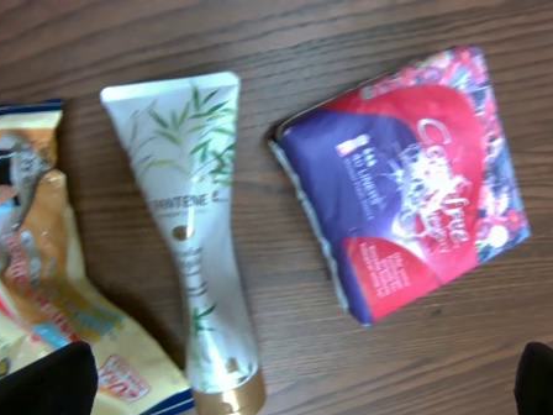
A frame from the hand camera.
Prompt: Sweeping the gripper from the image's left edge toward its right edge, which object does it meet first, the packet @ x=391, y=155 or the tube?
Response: the tube

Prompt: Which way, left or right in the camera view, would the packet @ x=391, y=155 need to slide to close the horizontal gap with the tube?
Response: left

